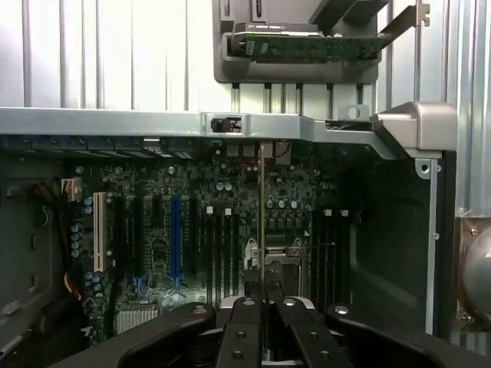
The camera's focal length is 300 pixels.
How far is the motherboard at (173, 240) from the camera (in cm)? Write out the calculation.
Actual size ≈ 30.2 cm
Endpoints: (71, 253), (334, 222)
Apparent size = √((334 - 71)² + (253 - 222)²) = 265 px
Distance = focal length × actual size / apparent size = 300 × 30.2 / 265 = 34.2 cm
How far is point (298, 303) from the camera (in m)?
0.11
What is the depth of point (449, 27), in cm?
39.7
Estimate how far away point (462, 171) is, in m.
0.40
